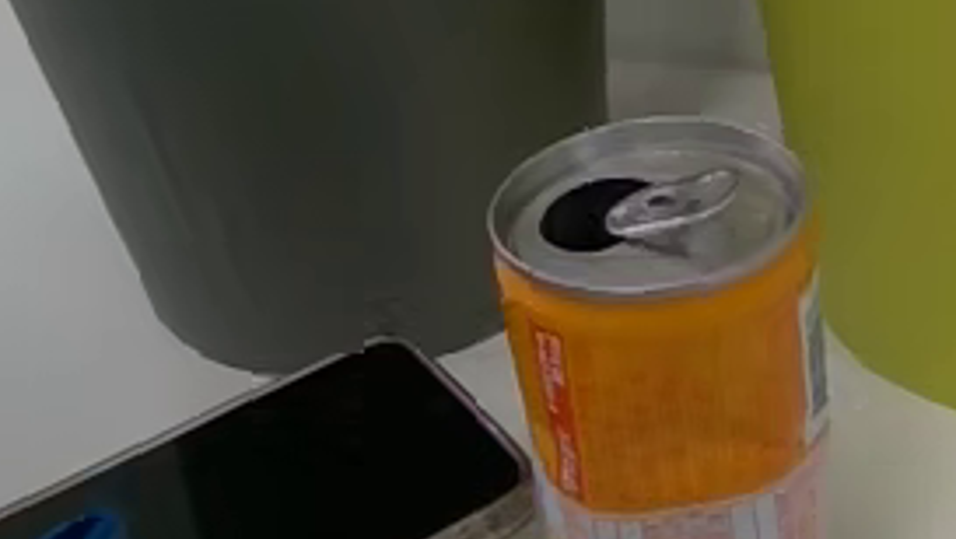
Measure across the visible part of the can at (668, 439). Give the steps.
Real size ≈ 4.8 cm
Endpoints: (533, 448), (823, 430)
Size in pixels = √((823 - 533)² + (448 - 430)²) = 291 px
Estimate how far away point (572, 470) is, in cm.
22.3
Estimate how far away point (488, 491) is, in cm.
30.1
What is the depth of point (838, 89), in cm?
33.4
